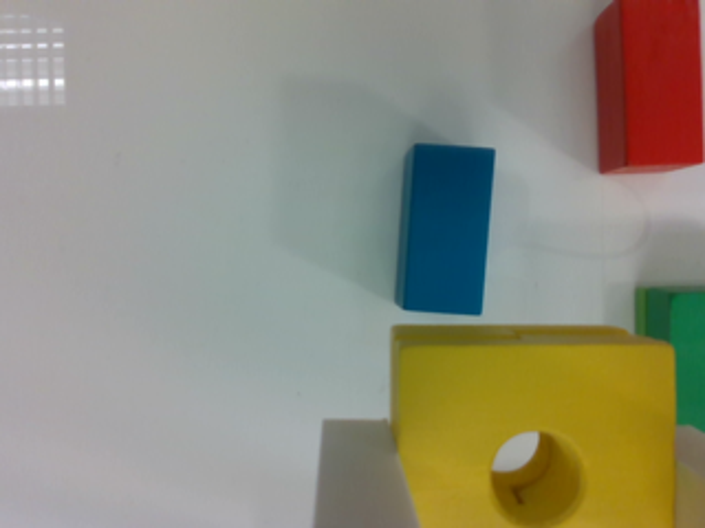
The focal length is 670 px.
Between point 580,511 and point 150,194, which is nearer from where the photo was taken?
point 580,511

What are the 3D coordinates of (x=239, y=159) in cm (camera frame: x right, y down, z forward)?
(-4.5, -4.1, 26.5)

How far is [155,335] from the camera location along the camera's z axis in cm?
27.0

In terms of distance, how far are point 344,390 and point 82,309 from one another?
10.9 cm

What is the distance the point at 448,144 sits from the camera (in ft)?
0.870

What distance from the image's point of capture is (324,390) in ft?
0.892

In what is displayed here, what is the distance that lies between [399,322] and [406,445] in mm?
164

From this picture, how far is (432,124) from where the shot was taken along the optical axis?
26.5 centimetres

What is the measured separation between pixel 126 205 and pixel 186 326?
0.053m

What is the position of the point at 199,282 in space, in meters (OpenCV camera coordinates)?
(-0.061, 0.008, 0.268)

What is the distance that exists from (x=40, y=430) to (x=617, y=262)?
0.783 ft

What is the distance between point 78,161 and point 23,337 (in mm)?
73

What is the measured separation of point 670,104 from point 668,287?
0.232 ft

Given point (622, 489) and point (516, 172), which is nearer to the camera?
point (622, 489)

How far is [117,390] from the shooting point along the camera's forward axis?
27.1 cm

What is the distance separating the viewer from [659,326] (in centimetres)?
25.3

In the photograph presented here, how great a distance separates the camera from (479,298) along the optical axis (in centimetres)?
24.3

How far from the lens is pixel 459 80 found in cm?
26.3

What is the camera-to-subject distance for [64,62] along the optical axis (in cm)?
26.2

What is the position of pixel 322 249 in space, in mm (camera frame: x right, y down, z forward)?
(-12, -5, 268)

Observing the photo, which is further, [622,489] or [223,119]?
[223,119]
